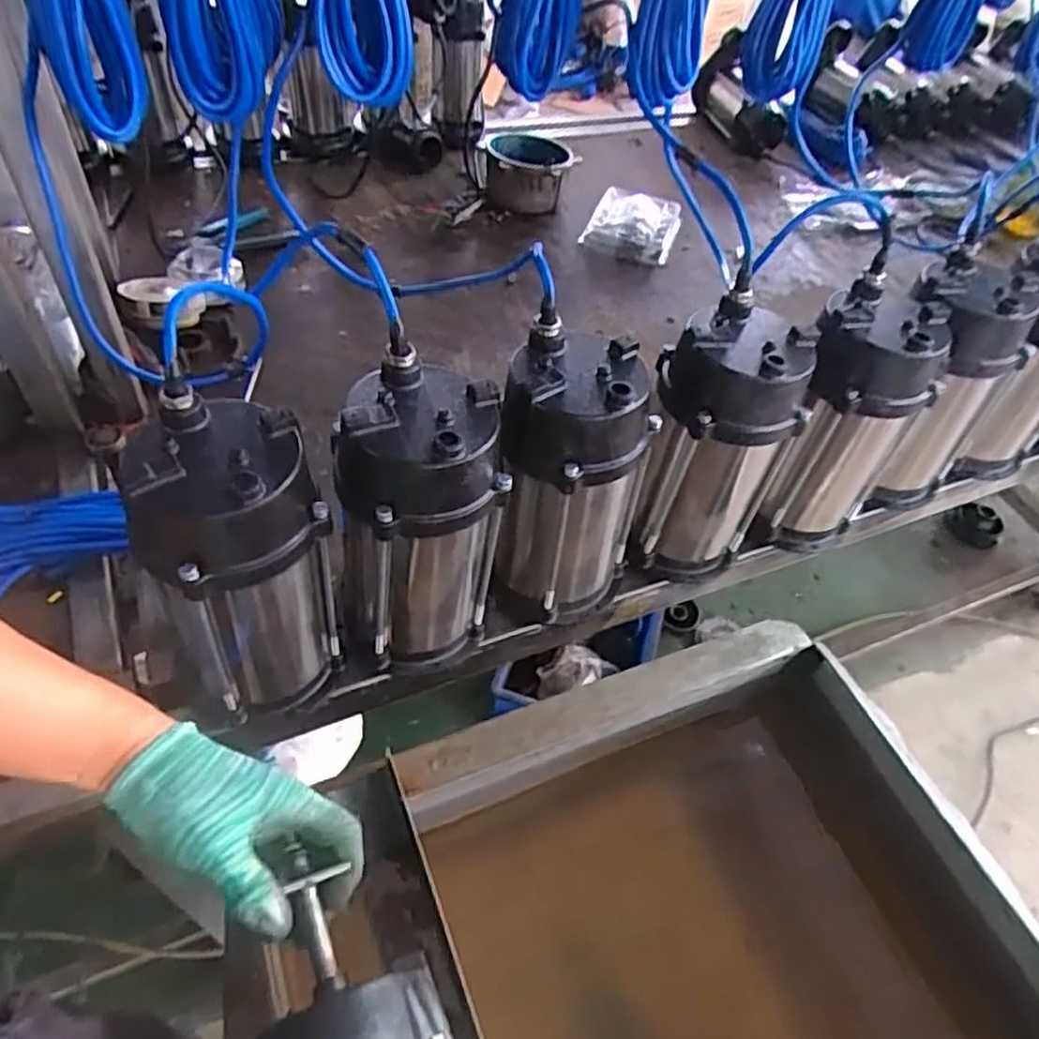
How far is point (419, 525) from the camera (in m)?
0.547
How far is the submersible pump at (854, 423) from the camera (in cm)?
73.6
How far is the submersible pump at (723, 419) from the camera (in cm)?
68.4
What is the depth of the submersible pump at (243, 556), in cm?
55.9
